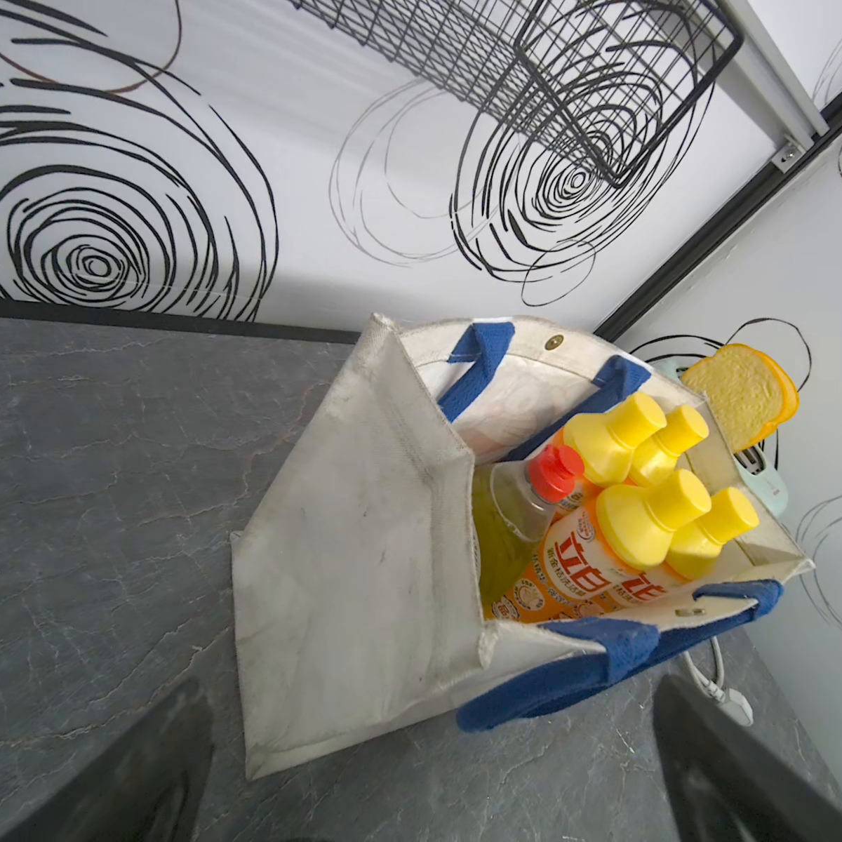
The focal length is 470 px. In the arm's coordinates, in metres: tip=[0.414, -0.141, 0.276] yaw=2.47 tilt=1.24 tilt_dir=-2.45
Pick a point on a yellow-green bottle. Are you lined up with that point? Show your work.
Yellow-green bottle: at (498, 526)
Going straight down, the gripper lands at: (181, 802)
Gap right in the image ≈ 0.131 m
Gap up in the image ≈ 0.135 m
Image right, in the arm's axes = (cos(yaw), sin(yaw)) = (cos(2.47), sin(2.47)) = (-0.783, 0.622)
Image up, in the arm's axes = (-sin(yaw), cos(yaw)) = (-0.622, -0.783)
Move = gap right × image right + gap up × image up = 0.131 × (-0.783, 0.622) + 0.135 × (-0.622, -0.783) = (-0.187, -0.024) m
New position = tip + move = (0.414, -0.141) + (-0.187, -0.024) = (0.227, -0.165) m
Distance to move = √((-0.187)² + (-0.024)²) = 0.189 m
Lined up (within 0.02 m)? 0.189 ≥ 0.02, so no
